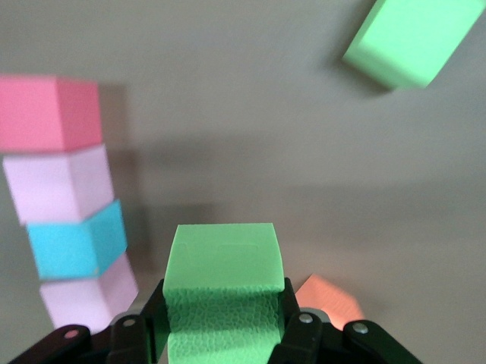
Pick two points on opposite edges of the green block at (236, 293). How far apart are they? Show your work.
Actual size: about 5.4 cm
Opposite edges: (163, 293), (278, 293)
Size in pixels = 278 - 163 = 115 px
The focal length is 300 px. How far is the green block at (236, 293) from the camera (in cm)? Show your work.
Distance = focal length * actual size / size in pixels = 300 * 5.4 / 115 = 14.1 cm
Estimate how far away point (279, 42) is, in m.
0.260
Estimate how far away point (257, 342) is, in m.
0.144
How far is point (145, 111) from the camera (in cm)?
28.7
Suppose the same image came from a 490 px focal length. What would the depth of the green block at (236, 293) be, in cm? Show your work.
Distance = focal length * actual size / size in pixels = 490 * 5.4 / 115 = 23.0 cm
